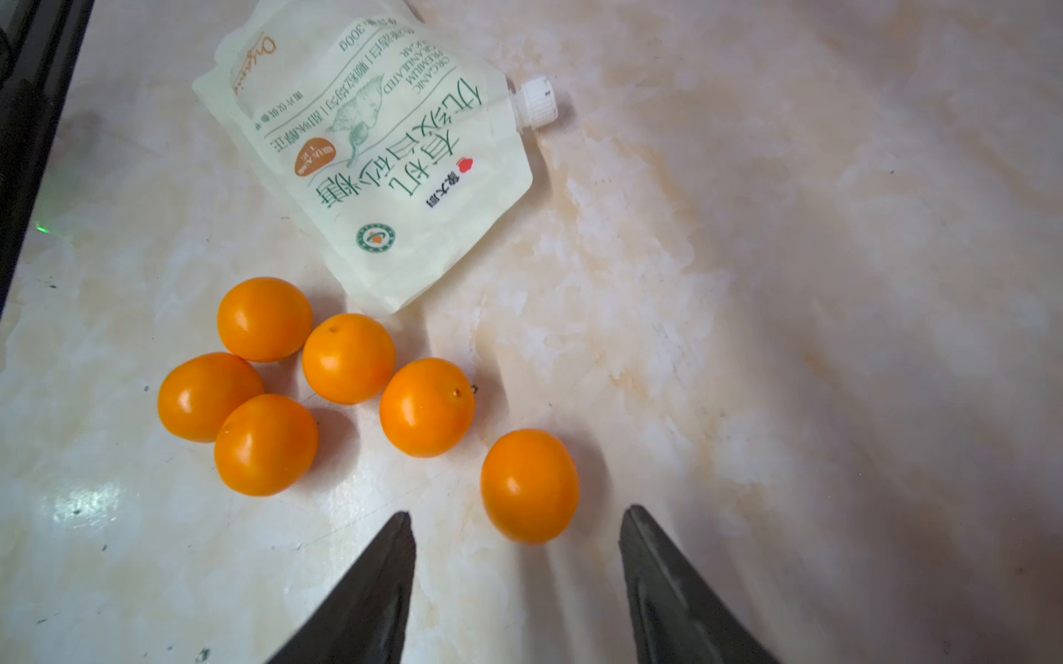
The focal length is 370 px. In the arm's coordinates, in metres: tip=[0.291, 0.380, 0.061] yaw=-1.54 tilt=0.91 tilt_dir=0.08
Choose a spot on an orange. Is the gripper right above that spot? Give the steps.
Orange: at (216, 381)
Where the gripper would land: (517, 525)
Offset right in the image ≈ -0.114 m
Offset up in the image ≈ 0.045 m
Image right, in the arm's axes = (cos(yaw), sin(yaw)) = (cos(-1.54), sin(-1.54)) = (0.031, -1.000)
Image up, in the arm's axes = (-sin(yaw), cos(yaw)) = (1.000, 0.031)
Move = offset right * image right + offset up * image up = -0.114 * (0.031, -1.000) + 0.045 * (1.000, 0.031) = (0.041, 0.115) m
New position = tip + move = (0.291, 0.380) + (0.041, 0.115) = (0.332, 0.495) m
Length of the move = sqrt(0.041^2 + 0.115^2) = 0.122 m
Lined up (within 0.02 m)? 0.122 >= 0.02, so no
